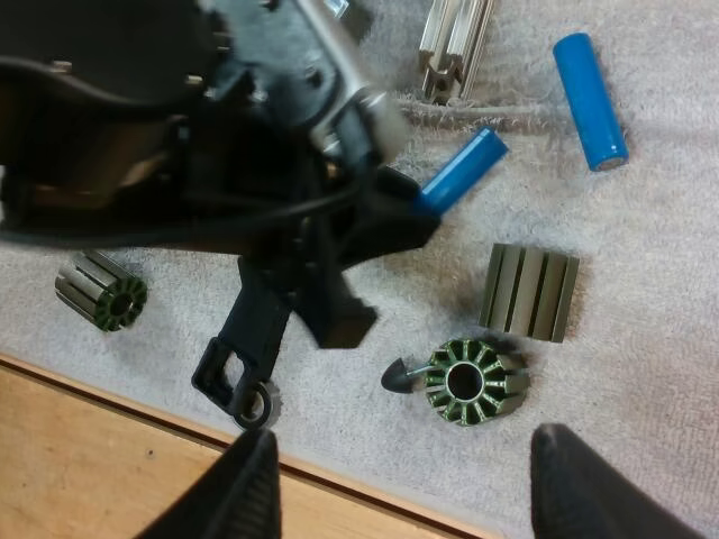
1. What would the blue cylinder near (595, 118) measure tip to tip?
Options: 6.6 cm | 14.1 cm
6.6 cm
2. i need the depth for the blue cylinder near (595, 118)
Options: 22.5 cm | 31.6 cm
31.6 cm
